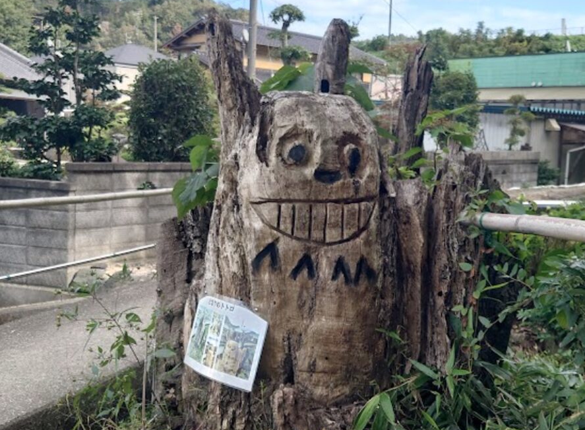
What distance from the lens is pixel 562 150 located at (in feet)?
64.3

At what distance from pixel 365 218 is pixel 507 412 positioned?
839mm

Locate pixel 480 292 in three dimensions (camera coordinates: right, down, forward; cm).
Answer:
(66, 27, 235)

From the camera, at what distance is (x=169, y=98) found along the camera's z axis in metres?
8.92

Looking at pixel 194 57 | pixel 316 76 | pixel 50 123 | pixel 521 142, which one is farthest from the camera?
pixel 521 142

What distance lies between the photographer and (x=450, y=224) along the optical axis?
8.01 ft

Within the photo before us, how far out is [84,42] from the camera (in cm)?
882

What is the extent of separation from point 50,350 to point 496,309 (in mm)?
2610

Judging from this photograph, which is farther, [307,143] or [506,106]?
[506,106]

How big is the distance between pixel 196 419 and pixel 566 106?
26112mm

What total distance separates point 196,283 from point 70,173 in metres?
5.42

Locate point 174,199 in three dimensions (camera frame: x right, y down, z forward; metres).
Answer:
(-0.48, -0.06, 2.75)

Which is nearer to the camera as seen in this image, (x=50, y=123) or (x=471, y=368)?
(x=471, y=368)

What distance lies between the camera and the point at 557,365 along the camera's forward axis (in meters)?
3.44

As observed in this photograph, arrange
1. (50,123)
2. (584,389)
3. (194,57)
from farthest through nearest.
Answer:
(194,57) > (50,123) > (584,389)

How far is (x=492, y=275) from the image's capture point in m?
2.52

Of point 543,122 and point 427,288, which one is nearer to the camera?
point 427,288

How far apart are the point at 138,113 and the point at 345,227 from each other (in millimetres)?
7068

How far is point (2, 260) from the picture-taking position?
761 cm

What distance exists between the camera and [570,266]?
80.0 inches

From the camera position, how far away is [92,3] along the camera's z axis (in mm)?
9030

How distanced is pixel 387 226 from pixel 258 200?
0.47 meters

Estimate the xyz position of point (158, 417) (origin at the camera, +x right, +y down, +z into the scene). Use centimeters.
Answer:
(-52, 79, 261)
